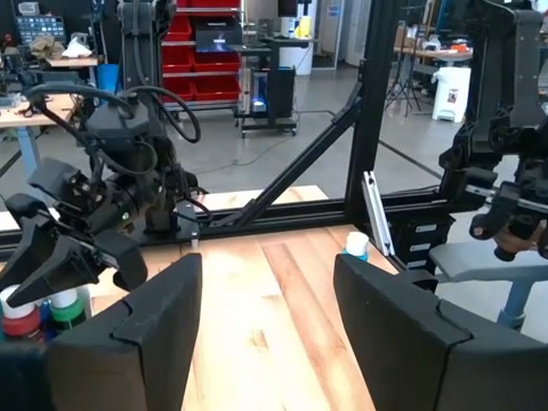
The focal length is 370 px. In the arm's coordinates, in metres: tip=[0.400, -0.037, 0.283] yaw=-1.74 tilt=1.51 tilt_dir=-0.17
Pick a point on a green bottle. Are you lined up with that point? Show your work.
Green bottle: at (70, 309)
Going straight down, the gripper lands: below the picture
Gap right in the picture ≈ -0.189 m
Gap up in the picture ≈ 0.224 m
Picture right, in the arm's axes = (cos(yaw), sin(yaw)) = (cos(-1.74), sin(-1.74)) = (-0.168, -0.986)
Picture up, in the arm's axes = (-sin(yaw), cos(yaw)) = (0.986, -0.168)
Move = gap right × picture right + gap up × picture up = -0.189 × (-0.168, -0.986) + 0.224 × (0.986, -0.168) = (0.253, 0.149) m
New position = tip + move = (0.400, -0.037) + (0.253, 0.149) = (0.653, 0.112) m
Distance to move = √(0.253² + 0.149²) = 0.294 m
Lined up (within 0.02 m)? 0.294 ≥ 0.02, so no
